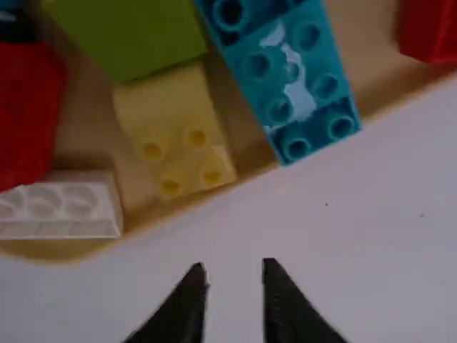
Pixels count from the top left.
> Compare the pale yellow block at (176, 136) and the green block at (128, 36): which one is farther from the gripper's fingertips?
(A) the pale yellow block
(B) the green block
(B)
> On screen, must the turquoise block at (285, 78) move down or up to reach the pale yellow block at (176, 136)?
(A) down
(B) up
(A)
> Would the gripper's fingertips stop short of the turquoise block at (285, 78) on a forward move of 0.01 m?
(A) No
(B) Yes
(B)
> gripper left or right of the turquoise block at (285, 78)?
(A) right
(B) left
(B)
